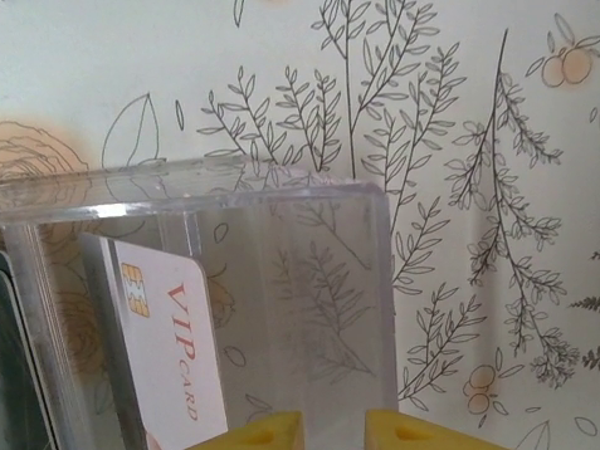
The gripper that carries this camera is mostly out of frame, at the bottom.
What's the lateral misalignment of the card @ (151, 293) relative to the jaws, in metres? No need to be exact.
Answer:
0.04 m to the left
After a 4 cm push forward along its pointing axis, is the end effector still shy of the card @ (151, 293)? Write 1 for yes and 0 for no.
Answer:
0
